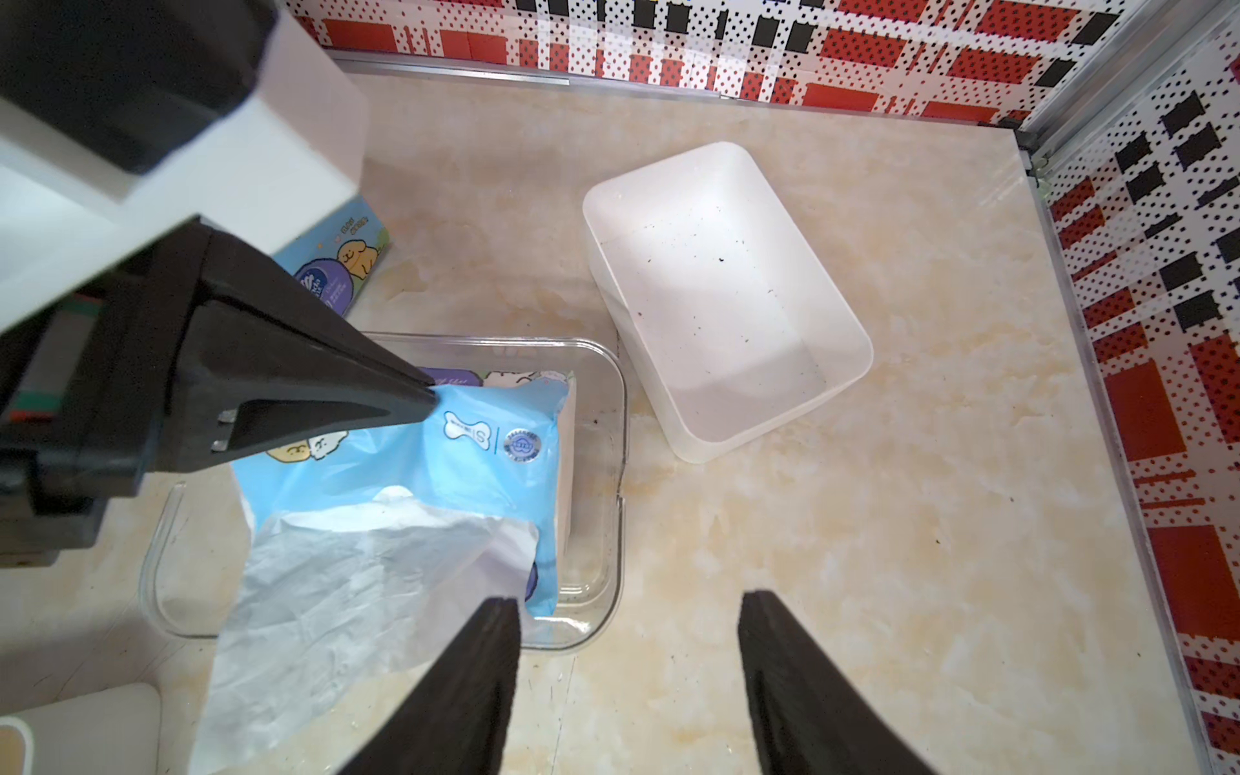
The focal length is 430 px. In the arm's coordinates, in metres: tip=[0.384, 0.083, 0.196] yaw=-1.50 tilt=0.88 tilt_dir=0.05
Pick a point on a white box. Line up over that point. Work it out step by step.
White box: pixel (743, 334)
Spot straight below the gripper: (619, 603)
Offset right in the image ≈ 0.089 m
Offset up in the image ≈ 0.169 m
Image right, in the arm's axes = (cos(yaw), sin(yaw)) = (cos(-1.50), sin(-1.50)) = (0.071, -0.997)
Image up, in the arm's axes = (-sin(yaw), cos(yaw)) = (0.997, 0.071)
Move = offset right · image right + offset up · image up = 0.089 · (0.071, -0.997) + 0.169 · (0.997, 0.071) = (0.175, -0.077) m
Target = tip + move = (0.384, 0.083) + (0.175, -0.077) = (0.559, 0.006) m
Distance to move = √(0.175² + (-0.077)²) = 0.191 m
Lined up to begin with (within 0.02 m)? 0.191 ≥ 0.02, so no
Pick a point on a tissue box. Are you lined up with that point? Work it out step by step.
Tissue box: pixel (333, 254)
Spot straight below the gripper: (619, 603)
Offset right in the image ≈ -0.197 m
Offset up in the image ≈ 0.197 m
Image right, in the arm's axes = (cos(yaw), sin(yaw)) = (cos(-1.50), sin(-1.50)) = (0.071, -0.997)
Image up, in the arm's axes = (-sin(yaw), cos(yaw)) = (0.997, 0.071)
Move = offset right · image right + offset up · image up = -0.197 · (0.071, -0.997) + 0.197 · (0.997, 0.071) = (0.182, 0.210) m
Target = tip + move = (0.384, 0.083) + (0.182, 0.210) = (0.566, 0.293) m
Distance to move = √(0.182² + 0.210²) = 0.278 m
Lined up (within 0.02 m)? 0.278 ≥ 0.02, so no
